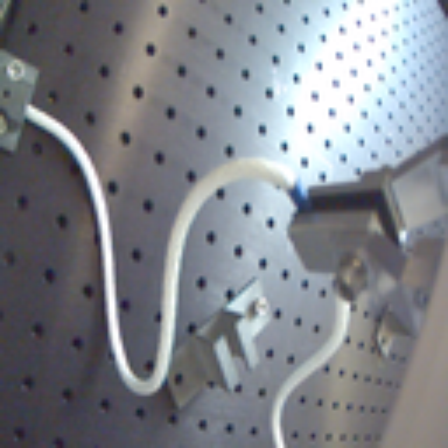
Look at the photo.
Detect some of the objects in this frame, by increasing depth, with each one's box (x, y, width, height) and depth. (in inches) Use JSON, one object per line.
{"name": "metal bracket", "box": [0, 49, 38, 105], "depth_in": 6.7}
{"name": "metal plate", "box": [0, 0, 448, 448], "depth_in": 9.1}
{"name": "metal bracket", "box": [168, 280, 102, 130], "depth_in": 9.3}

